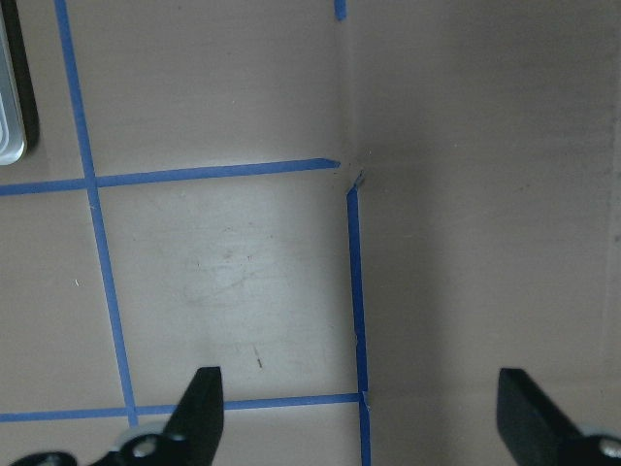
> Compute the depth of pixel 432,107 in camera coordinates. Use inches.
about 15.5 inches
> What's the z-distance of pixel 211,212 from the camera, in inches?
about 16.2 inches
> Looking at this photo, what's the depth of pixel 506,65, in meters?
about 0.387 meters
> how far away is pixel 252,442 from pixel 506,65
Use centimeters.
about 43.2 centimeters
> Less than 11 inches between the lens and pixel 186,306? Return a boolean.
false
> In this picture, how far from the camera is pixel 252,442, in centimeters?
about 45.9 centimeters
